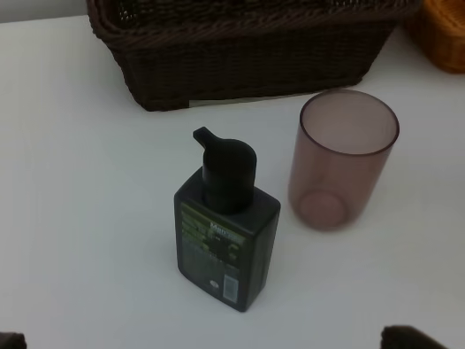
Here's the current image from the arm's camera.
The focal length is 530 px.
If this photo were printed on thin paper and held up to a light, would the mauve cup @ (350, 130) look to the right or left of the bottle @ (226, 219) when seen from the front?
right
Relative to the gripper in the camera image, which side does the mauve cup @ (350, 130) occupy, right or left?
right
